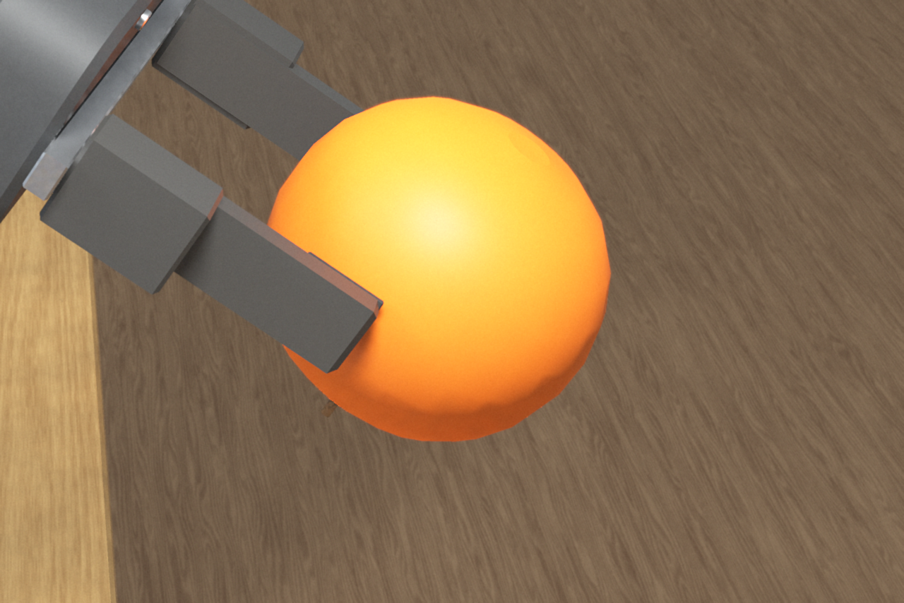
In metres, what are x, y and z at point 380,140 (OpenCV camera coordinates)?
(-0.016, -0.036, 0.516)

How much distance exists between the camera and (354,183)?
51.1 cm

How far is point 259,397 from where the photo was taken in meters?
3.00

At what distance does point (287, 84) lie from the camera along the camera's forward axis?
0.57 meters

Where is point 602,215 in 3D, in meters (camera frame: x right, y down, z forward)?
(0.227, -0.129, 3.482)

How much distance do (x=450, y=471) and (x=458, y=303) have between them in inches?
91.51

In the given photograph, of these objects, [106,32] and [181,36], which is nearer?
[106,32]

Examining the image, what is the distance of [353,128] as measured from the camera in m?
0.53

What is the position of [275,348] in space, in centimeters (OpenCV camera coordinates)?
(-23.8, 6.3, 311.7)

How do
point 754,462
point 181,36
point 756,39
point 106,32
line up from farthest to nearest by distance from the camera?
point 756,39, point 754,462, point 181,36, point 106,32

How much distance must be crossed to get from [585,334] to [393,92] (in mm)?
3453

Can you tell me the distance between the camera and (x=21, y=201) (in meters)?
1.29

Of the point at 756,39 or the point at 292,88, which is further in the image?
the point at 756,39

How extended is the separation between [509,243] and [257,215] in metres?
3.02

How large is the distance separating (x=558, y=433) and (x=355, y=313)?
94.92 inches

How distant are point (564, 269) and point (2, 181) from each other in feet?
0.41

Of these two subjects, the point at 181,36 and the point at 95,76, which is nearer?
the point at 95,76

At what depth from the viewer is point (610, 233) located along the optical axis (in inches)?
134.83

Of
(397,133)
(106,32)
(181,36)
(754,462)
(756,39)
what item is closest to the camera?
(106,32)

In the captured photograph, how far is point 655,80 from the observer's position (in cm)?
397.9

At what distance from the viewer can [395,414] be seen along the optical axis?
1.709 feet

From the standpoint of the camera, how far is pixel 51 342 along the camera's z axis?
1136 mm

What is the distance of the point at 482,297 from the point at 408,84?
350.5cm
